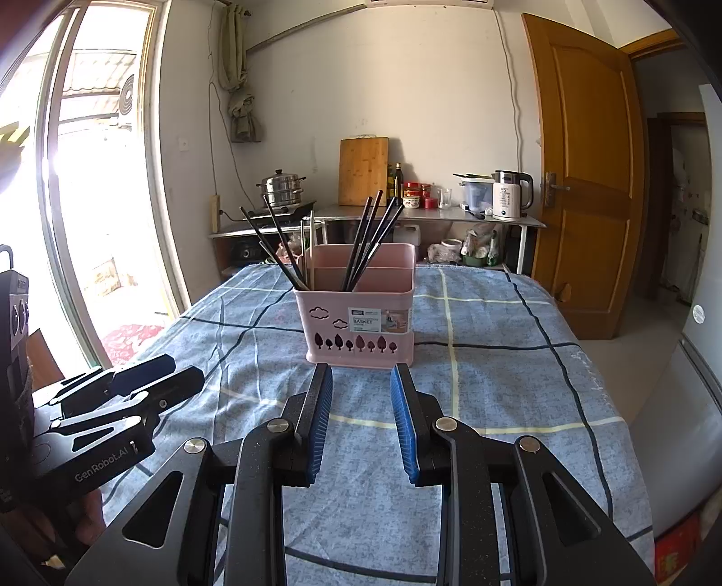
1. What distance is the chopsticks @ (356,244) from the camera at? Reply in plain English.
From where the picture was taken, the chopsticks @ (356,244) is about 285 millimetres away.
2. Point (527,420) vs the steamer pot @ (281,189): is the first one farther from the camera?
No.
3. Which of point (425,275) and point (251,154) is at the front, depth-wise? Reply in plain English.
From the camera's viewpoint, the closer of point (425,275) and point (251,154) is point (425,275).
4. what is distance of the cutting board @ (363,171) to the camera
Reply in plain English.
The estimated depth of the cutting board @ (363,171) from the camera is 1560 millimetres.
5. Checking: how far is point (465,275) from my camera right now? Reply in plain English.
Along the camera's viewing axis, point (465,275) is 603 millimetres out.
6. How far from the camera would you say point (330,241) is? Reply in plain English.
The distance between the lens and point (330,241) is 1481 millimetres.
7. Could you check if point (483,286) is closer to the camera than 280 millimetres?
No.
